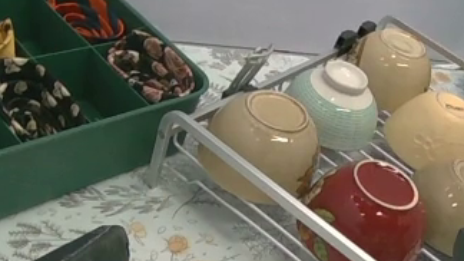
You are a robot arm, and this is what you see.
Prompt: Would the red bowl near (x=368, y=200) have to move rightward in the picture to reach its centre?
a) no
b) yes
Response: a

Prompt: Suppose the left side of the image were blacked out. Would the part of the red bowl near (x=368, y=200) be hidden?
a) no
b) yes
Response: a

